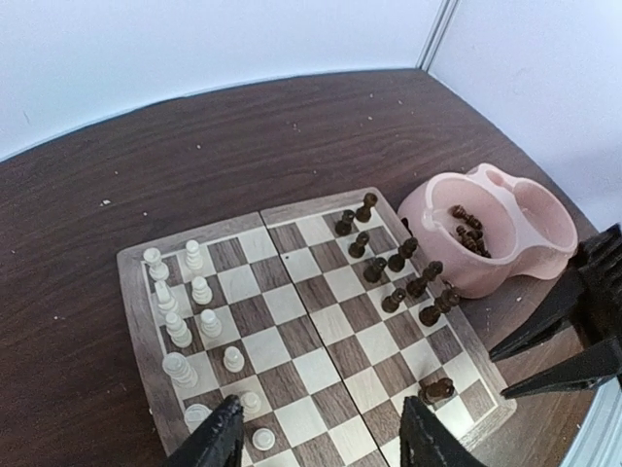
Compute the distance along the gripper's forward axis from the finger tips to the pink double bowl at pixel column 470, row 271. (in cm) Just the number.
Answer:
21.3
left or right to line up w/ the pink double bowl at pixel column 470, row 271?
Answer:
right
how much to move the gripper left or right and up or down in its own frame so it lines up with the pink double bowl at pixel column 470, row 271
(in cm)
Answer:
15.4 right, 7.0 down
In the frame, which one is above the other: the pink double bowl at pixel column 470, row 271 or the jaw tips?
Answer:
the pink double bowl at pixel column 470, row 271
